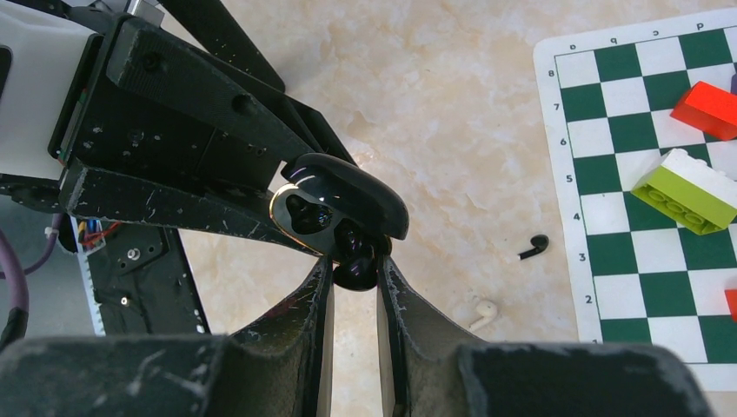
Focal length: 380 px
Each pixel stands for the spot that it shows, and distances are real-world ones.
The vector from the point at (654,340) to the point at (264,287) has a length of 361 millimeters.
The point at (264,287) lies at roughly 398 millimeters from the camera.
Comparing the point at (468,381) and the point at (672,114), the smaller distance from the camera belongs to the point at (468,381).
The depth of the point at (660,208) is 327 millimeters.
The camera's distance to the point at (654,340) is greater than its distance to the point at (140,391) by 280 millimeters.
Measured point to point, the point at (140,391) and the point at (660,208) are 406 millimeters apart.
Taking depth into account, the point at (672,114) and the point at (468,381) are 425 millimeters apart.
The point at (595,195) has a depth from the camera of 345 millimeters.
